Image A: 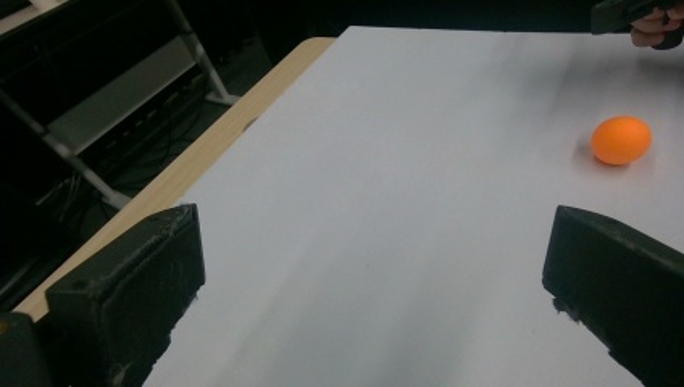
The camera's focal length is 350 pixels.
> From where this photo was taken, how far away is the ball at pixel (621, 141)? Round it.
0.28 meters.
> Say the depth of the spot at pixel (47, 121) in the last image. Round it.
1.51 meters.
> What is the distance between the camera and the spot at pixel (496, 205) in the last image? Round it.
0.30 meters.
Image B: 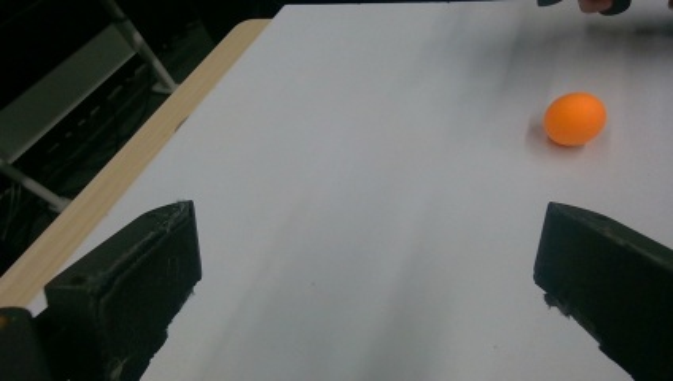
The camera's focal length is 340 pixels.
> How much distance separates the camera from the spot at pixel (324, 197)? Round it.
0.30 meters.
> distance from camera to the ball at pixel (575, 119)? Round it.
0.25 meters.
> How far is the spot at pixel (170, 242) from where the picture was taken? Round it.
0.07 meters.
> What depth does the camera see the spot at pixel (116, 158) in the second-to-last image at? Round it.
1.75 meters.
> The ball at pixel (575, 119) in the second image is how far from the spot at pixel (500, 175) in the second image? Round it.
0.06 meters.
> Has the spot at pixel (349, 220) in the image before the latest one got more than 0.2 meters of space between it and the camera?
Yes.
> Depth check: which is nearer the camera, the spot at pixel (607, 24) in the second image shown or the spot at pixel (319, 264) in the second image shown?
The spot at pixel (319, 264) in the second image shown.
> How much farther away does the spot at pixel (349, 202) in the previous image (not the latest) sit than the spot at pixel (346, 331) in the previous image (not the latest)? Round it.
0.08 meters.
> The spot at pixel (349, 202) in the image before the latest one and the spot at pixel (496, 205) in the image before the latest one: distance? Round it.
0.13 meters.
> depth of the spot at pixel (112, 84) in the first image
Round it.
1.64 meters.
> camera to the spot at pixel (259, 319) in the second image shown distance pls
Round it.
0.25 meters.
